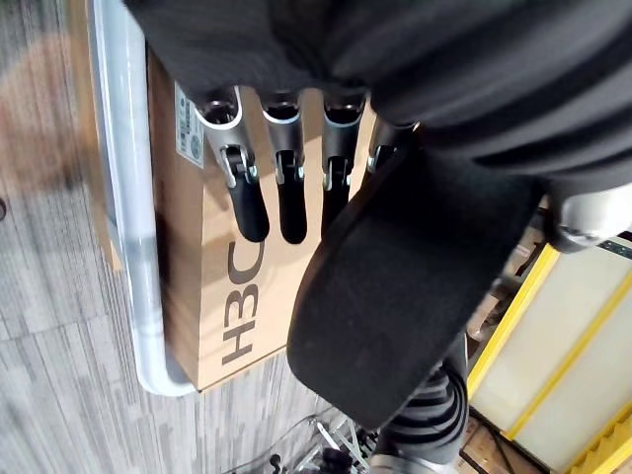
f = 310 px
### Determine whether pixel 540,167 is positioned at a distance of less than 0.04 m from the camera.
No.

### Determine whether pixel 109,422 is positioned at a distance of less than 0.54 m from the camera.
No.

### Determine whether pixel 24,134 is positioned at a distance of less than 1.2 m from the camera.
Yes.

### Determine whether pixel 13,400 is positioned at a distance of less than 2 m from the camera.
Yes.

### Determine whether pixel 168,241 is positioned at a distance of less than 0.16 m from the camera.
No.

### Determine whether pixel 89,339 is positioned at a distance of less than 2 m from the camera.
Yes.

